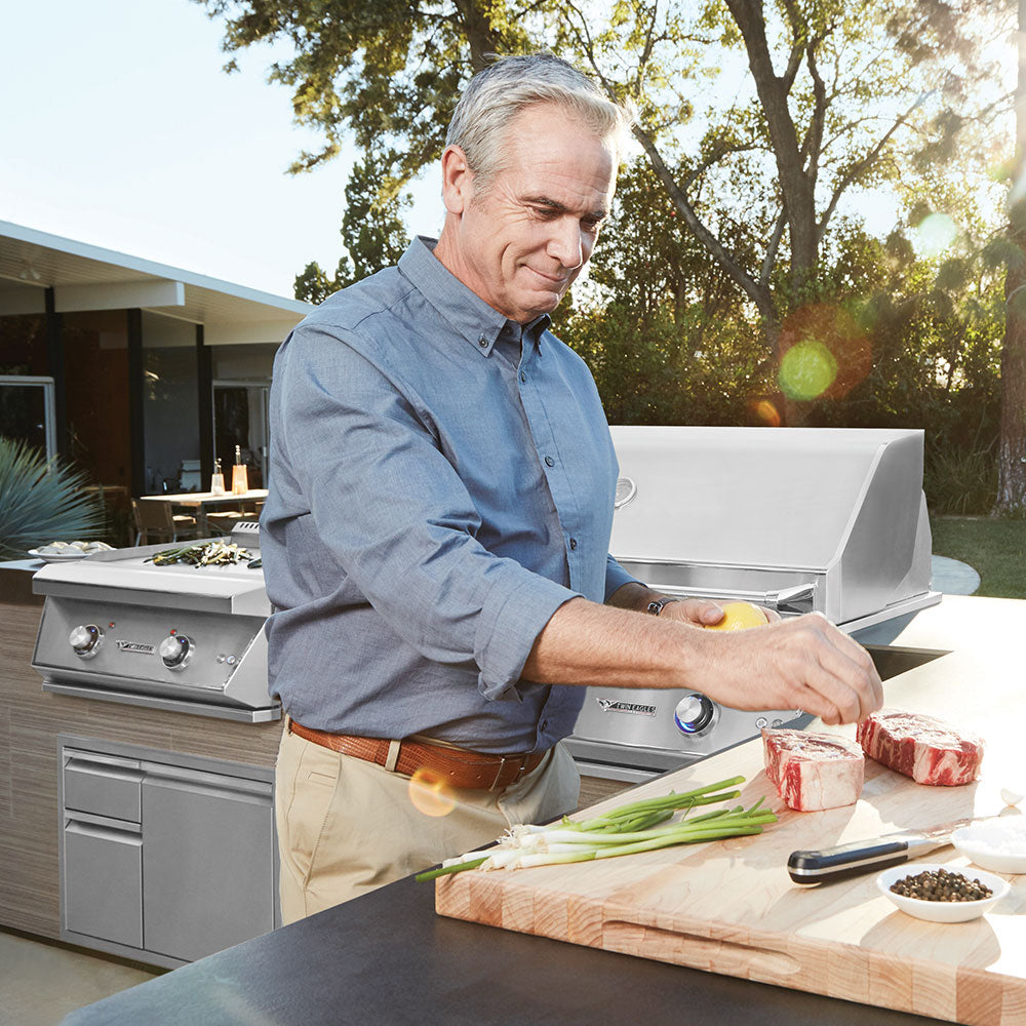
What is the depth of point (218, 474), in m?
11.352
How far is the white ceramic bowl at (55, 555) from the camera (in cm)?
334.8
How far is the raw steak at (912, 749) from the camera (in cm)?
149.7
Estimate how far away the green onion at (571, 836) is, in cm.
121.7
